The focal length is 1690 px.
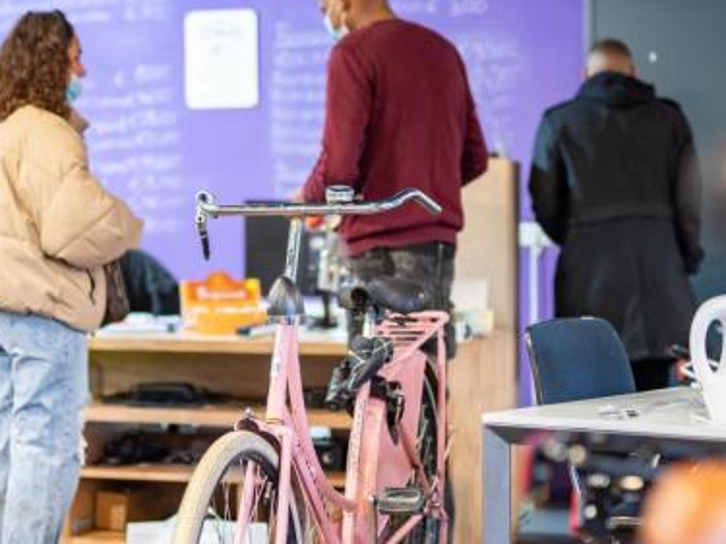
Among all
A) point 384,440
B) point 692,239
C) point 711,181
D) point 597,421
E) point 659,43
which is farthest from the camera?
point 659,43

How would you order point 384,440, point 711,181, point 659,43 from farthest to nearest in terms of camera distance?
1. point 659,43
2. point 384,440
3. point 711,181

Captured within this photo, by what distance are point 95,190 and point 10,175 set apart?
199 mm

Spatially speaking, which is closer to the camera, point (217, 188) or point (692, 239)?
point (692, 239)

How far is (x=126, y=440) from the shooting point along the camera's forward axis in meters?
5.03

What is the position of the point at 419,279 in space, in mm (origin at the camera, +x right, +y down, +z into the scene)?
(140, 19, 4233)

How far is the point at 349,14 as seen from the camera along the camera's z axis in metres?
4.39

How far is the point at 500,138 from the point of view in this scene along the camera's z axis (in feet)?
23.1

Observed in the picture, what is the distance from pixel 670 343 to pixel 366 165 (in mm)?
1277

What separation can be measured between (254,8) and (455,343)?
3254 millimetres

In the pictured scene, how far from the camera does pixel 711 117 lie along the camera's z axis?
6.69 m

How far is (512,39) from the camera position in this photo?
703 cm

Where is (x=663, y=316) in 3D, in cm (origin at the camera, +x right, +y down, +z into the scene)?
(89, 13, 504)

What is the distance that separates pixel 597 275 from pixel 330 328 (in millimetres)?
820

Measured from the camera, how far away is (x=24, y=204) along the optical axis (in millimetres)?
3922

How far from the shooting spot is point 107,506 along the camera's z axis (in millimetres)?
4985

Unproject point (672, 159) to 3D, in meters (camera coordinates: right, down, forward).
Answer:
(0.93, -0.34, 5.14)

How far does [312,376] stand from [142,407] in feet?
1.71

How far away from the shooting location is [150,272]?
6.52m

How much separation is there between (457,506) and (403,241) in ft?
3.15

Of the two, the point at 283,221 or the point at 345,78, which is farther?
the point at 283,221

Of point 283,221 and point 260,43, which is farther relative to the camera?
point 260,43

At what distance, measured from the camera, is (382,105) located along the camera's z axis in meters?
4.26
